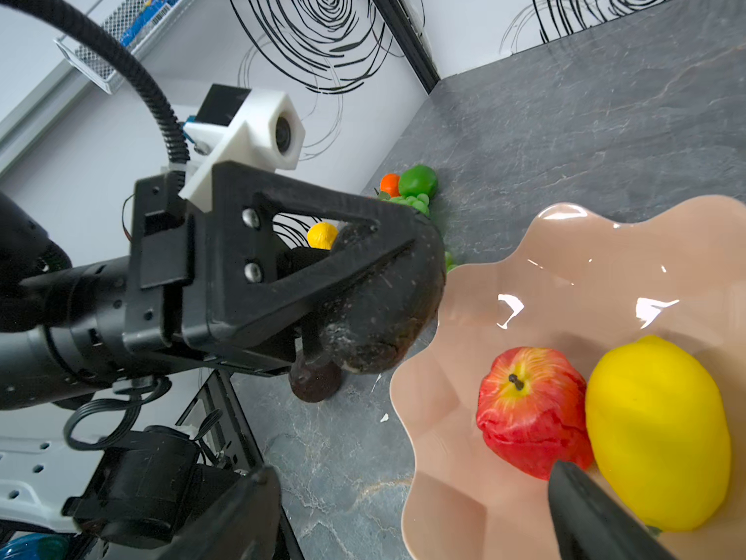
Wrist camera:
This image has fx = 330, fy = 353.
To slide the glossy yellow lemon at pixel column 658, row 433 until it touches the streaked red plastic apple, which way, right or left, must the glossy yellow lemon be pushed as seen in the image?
left
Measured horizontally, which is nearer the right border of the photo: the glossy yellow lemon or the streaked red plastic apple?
the glossy yellow lemon
